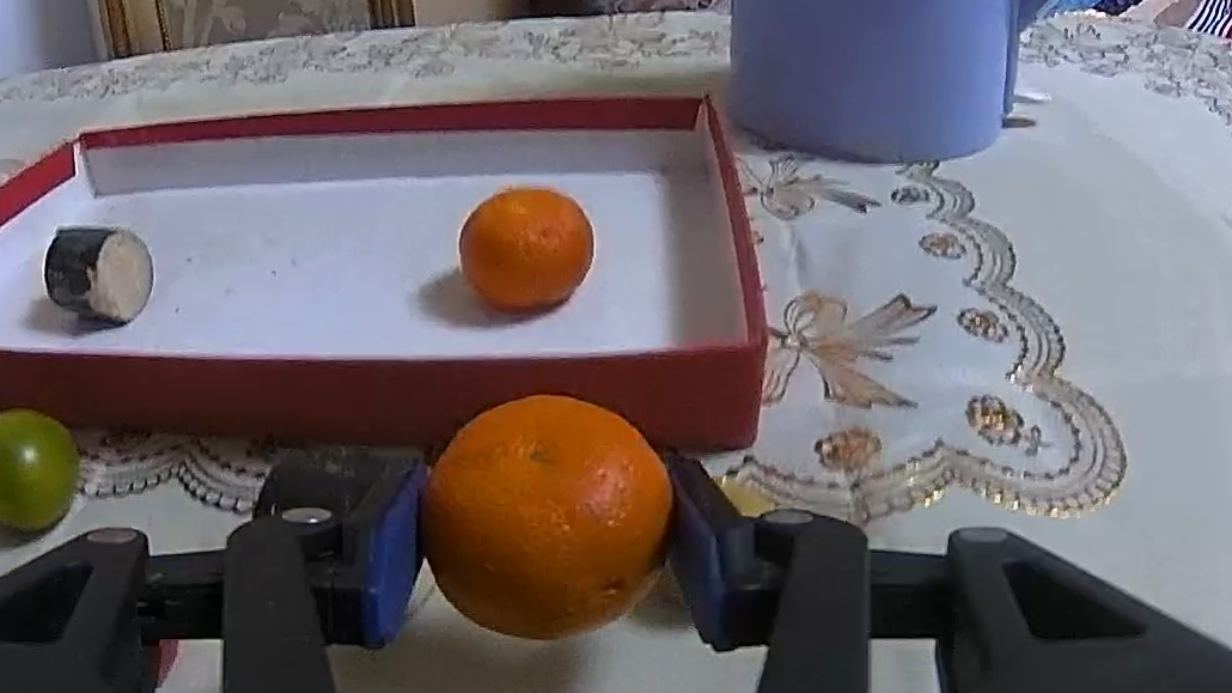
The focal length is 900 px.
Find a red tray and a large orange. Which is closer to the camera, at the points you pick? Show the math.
Red tray: at (313, 308), depth: about 31.4 cm
Large orange: at (546, 503), depth: about 12.0 cm
Depths: 12.0 < 31.4
Answer: large orange
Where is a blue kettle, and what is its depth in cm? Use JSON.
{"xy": [884, 0], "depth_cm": 37.9}
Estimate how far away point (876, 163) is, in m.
0.403
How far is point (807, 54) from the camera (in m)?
0.404
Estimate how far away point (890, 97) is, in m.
0.392
